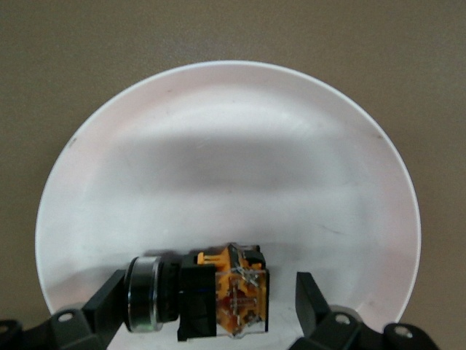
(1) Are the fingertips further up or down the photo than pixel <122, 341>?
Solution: up
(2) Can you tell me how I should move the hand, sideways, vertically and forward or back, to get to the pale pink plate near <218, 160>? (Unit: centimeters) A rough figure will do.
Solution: right: 0 cm, up: 7 cm and back: 1 cm
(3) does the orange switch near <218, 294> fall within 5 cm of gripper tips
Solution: yes
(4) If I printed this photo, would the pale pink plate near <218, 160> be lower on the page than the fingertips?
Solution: no
